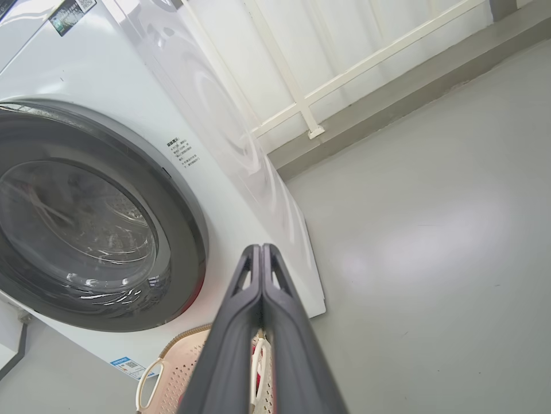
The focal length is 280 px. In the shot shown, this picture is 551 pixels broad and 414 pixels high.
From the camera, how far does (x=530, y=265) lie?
0.497 meters

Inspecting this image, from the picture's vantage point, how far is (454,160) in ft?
2.660

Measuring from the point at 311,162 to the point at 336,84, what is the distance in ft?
1.076

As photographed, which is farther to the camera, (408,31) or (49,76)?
(408,31)

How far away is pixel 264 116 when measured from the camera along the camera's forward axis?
1.278 meters

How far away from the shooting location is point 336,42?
1185 mm

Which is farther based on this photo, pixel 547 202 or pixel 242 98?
pixel 242 98

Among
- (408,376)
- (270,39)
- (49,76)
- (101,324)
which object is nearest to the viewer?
(49,76)

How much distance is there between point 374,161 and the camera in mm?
1021

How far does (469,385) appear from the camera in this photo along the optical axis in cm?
41.4

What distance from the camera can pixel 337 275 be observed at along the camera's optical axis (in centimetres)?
70.4

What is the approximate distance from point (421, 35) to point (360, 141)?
0.489 meters

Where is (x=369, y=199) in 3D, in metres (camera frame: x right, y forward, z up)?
(0.278, 0.873, 0.022)

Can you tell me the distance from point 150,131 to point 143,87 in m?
0.062

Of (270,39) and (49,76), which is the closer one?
(49,76)

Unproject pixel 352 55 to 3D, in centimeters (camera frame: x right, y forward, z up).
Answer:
(32.0, 121.5, 64.3)

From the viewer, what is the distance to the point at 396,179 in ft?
2.888

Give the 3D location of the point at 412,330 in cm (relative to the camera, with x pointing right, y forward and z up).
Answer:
(23.9, 51.6, -21.8)

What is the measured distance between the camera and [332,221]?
888 mm

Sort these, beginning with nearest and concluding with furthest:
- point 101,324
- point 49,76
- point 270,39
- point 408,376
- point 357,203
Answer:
point 49,76, point 408,376, point 101,324, point 357,203, point 270,39

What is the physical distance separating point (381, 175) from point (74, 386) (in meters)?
1.289

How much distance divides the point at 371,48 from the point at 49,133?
1248mm

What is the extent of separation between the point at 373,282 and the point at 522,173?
0.409m
